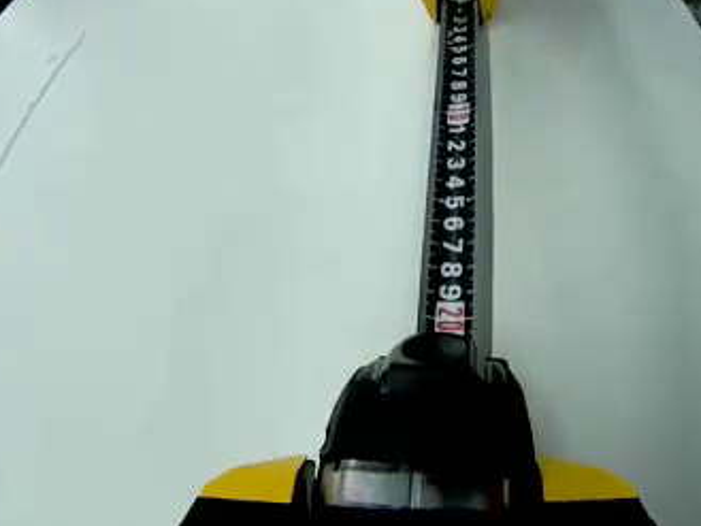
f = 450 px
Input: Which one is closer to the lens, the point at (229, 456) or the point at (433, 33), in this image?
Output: the point at (229, 456)
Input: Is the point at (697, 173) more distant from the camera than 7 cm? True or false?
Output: true
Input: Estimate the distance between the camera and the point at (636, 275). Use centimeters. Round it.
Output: 16 cm
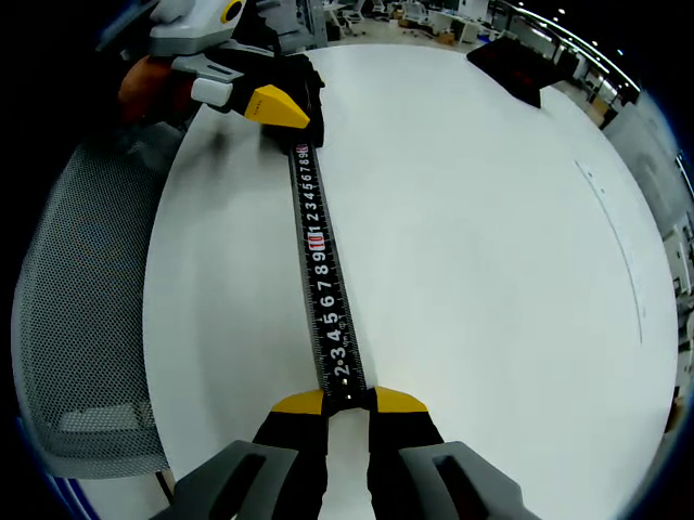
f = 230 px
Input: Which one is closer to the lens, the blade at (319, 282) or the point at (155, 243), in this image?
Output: the blade at (319, 282)
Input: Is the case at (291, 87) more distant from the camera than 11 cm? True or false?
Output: true
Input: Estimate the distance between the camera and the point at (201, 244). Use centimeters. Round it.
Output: 16 cm
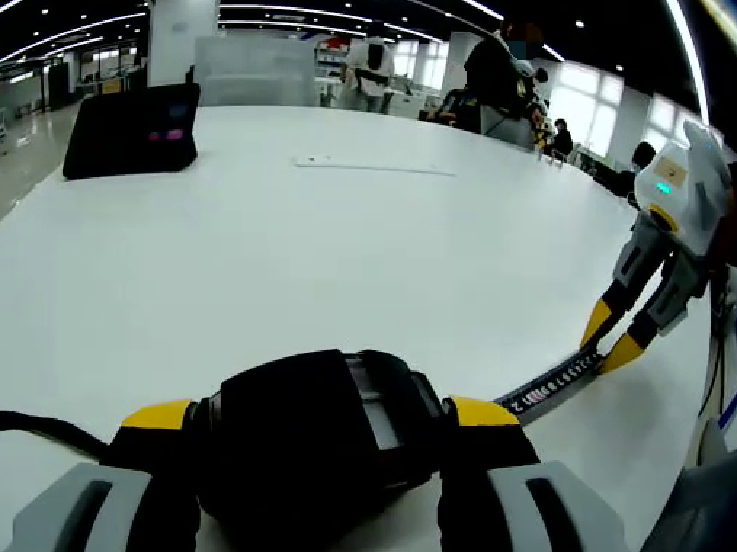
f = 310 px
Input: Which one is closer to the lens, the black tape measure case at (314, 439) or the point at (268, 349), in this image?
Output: the black tape measure case at (314, 439)
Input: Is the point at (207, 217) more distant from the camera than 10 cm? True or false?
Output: true
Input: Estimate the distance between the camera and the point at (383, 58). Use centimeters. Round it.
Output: 247 cm
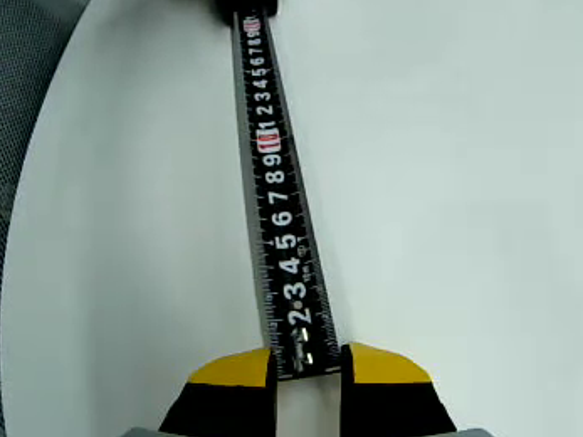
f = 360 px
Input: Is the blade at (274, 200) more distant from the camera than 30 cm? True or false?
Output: false
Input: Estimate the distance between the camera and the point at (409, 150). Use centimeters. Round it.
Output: 16 cm
